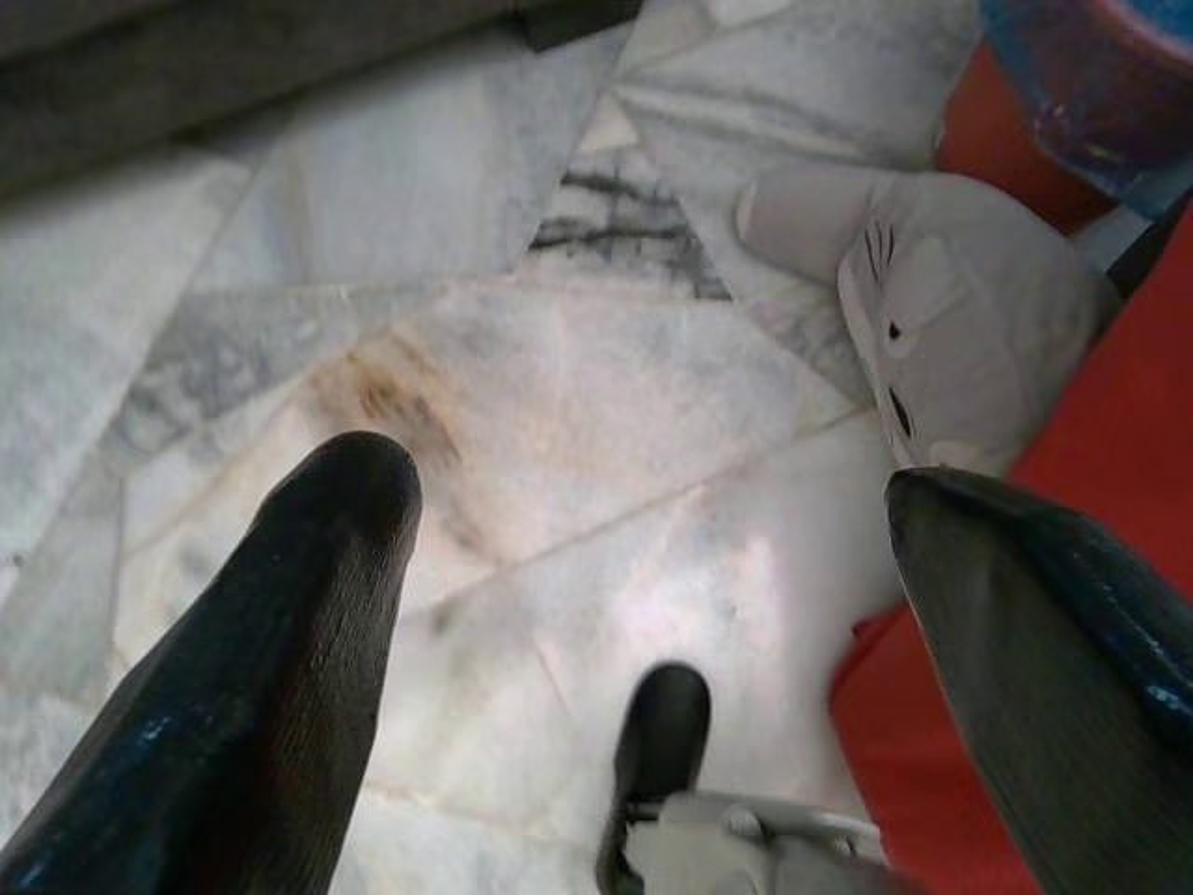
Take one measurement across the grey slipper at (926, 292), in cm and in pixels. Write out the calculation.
Real span ≈ 16.6 cm
Opposite edges: (854, 343), (1034, 216)
Span in pixels = √((1034 - 854)² + (343 - 216)²) = 220 px
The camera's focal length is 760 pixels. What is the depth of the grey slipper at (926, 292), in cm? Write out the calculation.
Distance = focal length · real span / span in pixels = 760 · 16.6 / 220 = 57.3 cm
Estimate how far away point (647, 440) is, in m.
0.696
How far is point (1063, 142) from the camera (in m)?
0.564
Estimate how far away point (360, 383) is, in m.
0.705
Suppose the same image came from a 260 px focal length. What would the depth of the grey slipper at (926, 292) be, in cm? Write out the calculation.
Distance = focal length · real span / span in pixels = 260 · 16.6 / 220 = 19.6 cm
